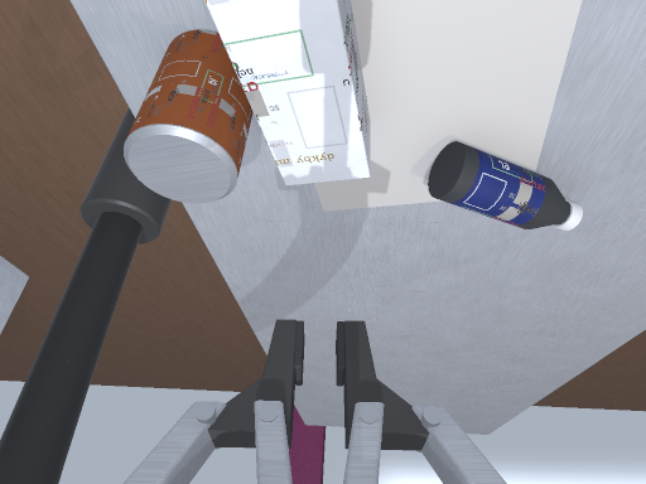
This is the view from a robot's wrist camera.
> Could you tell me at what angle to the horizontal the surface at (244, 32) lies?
Approximately 0°
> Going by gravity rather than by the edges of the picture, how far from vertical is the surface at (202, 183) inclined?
Approximately 90°
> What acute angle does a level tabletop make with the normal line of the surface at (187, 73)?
Approximately 0°
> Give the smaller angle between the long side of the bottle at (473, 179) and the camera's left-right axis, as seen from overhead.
Approximately 23°
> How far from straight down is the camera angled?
Approximately 57°
